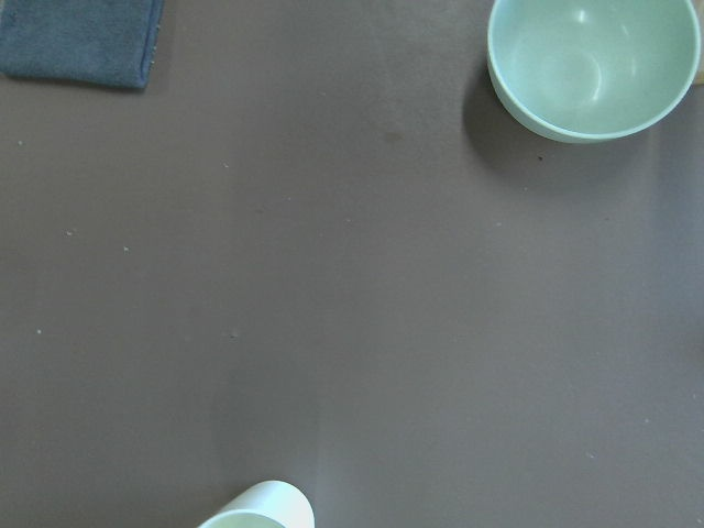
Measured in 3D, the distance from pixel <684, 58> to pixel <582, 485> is 293 millimeters.
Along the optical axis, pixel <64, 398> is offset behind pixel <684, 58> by 49 millimeters.
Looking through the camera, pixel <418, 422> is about 362 millimeters away.
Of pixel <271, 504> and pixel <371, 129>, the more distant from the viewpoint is pixel <371, 129>.
